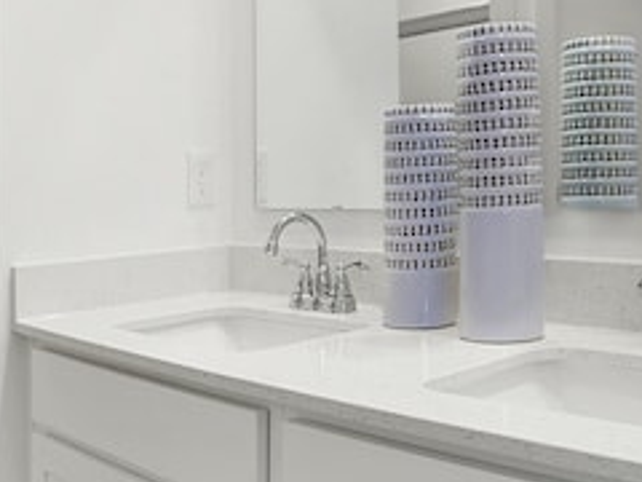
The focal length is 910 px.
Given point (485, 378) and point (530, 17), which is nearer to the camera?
point (485, 378)

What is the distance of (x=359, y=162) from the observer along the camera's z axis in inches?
73.2

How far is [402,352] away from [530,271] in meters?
0.24

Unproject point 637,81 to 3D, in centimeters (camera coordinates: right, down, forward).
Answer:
(49, -25, 148)

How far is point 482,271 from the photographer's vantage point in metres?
1.46

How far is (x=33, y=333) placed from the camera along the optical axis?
5.40 ft

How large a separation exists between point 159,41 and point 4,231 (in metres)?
0.55

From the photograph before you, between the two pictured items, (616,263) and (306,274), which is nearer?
(616,263)

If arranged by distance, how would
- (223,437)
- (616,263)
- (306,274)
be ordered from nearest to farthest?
(223,437), (616,263), (306,274)

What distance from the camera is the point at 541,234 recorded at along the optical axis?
4.88 feet

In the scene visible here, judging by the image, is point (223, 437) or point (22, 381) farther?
point (22, 381)

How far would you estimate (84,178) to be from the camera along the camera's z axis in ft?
5.94

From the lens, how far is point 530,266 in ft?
4.81

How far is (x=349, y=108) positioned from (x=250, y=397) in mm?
804

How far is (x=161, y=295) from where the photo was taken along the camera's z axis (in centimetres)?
193

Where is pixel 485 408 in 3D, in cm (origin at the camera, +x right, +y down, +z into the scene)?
(18, 18, 106)

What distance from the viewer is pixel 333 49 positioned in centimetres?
189

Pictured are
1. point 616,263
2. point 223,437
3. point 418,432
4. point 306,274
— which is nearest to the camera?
point 418,432

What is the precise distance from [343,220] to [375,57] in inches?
13.5

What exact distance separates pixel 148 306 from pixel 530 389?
796 mm

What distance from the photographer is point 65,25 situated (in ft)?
5.77

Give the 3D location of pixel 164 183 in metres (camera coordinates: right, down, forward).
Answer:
(-0.35, -0.13, 1.96)

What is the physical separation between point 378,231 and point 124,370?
63 centimetres
